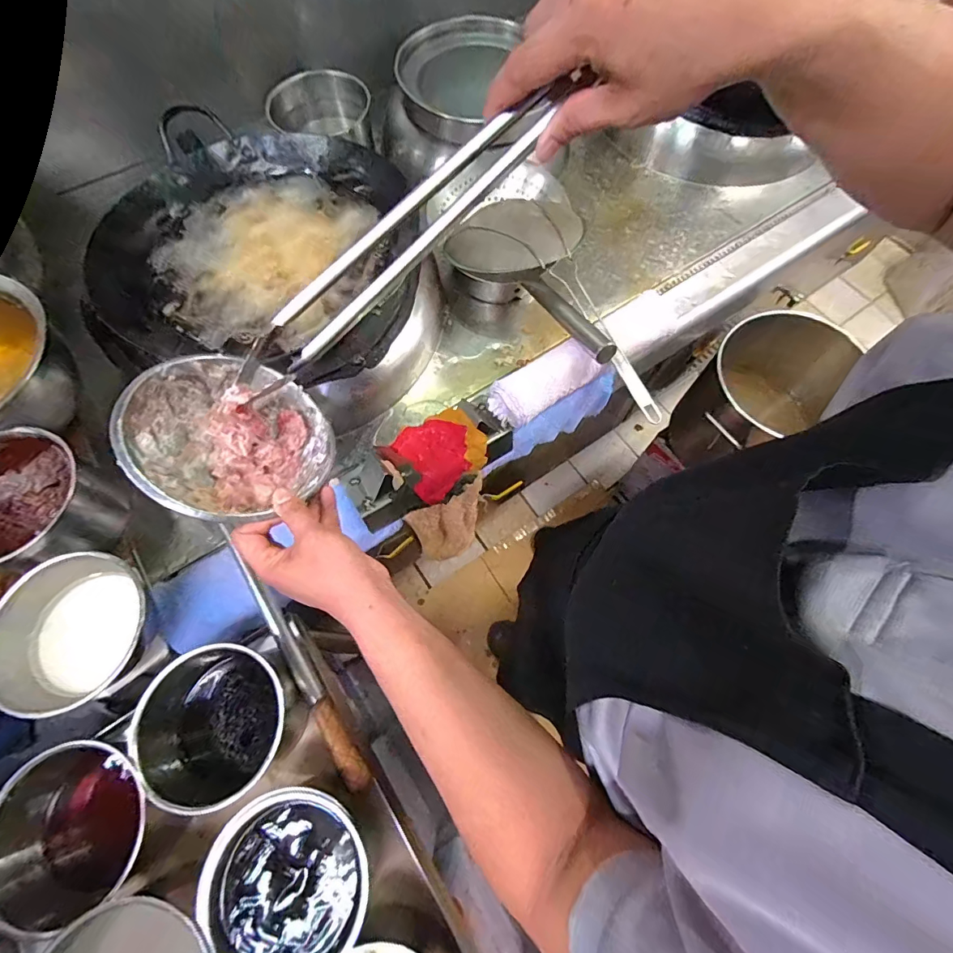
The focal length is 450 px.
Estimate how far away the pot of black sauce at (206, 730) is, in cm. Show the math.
Edge pixels: (205, 645), (205, 815)
True size ≈ 18.8 cm
Size in pixels = 815 − 645 = 170 px
Distance = focal length × true size ÷ size in pixels = 450 × 18.8 ÷ 170 = 49.8 cm
